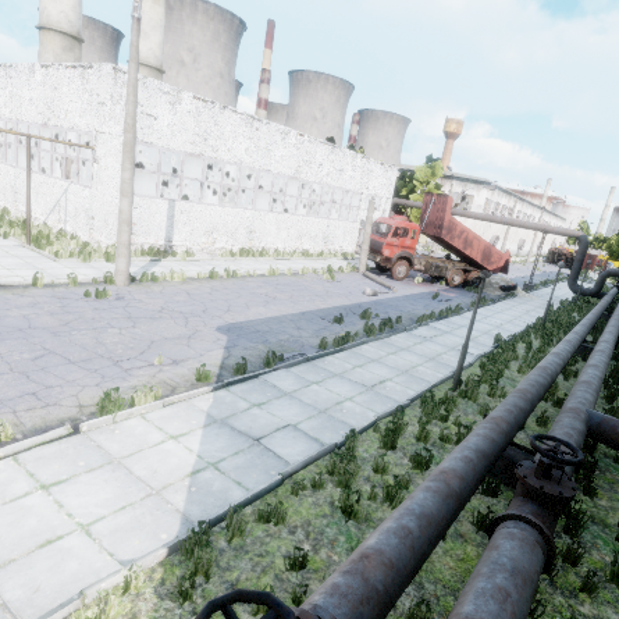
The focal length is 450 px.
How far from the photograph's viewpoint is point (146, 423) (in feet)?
26.7

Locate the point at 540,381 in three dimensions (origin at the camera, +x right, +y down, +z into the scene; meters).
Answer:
(5.34, 1.67, 9.81)

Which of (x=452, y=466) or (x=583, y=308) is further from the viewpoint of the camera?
(x=583, y=308)

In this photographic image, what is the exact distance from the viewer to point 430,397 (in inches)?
419

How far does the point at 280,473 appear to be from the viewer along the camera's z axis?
700cm

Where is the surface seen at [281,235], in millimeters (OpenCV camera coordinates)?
(-1770, -4981, 30715)

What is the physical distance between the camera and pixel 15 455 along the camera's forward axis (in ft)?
22.4

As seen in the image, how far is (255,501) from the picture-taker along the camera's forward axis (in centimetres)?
651

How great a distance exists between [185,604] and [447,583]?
125 inches

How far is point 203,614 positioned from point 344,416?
7.00 metres

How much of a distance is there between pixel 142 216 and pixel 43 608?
66.6 feet

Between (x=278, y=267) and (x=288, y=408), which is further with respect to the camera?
(x=278, y=267)

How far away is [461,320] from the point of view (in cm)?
2045

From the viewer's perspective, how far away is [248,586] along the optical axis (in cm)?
512

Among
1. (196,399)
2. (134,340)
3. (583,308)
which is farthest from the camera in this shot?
(583,308)

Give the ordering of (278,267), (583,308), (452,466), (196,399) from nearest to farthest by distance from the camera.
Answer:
(452,466) < (196,399) < (278,267) < (583,308)

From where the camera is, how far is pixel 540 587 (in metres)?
5.60

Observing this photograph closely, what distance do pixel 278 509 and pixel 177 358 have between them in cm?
560

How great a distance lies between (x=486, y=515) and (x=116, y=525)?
205 inches

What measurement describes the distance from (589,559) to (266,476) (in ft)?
16.5

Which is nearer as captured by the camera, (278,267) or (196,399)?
(196,399)

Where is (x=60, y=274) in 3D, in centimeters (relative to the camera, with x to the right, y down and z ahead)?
(-880, -121, 1672)

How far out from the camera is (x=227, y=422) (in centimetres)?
855
